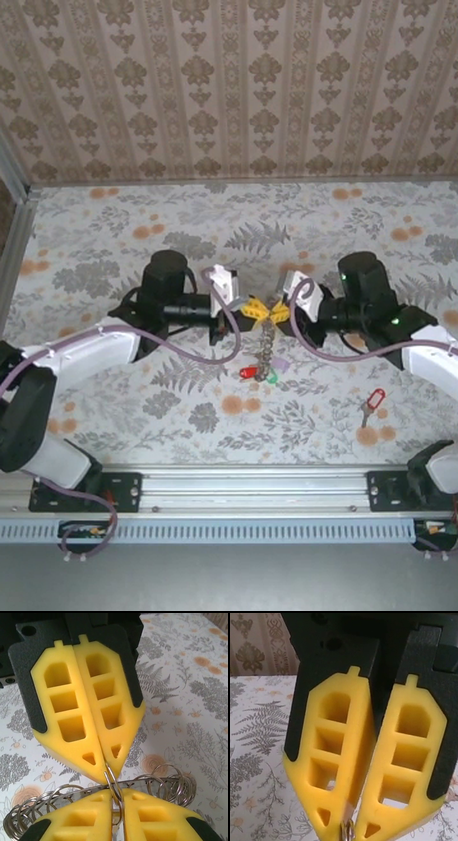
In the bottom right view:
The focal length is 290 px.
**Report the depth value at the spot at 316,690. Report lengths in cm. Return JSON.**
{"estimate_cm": 10.5}

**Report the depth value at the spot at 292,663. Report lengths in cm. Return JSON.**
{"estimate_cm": 69.0}

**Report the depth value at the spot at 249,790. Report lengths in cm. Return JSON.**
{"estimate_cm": 36.9}

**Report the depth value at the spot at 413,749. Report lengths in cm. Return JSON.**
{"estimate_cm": 9.5}

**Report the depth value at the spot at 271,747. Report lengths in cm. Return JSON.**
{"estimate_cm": 44.0}

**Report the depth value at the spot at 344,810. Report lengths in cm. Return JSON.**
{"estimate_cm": 9.8}

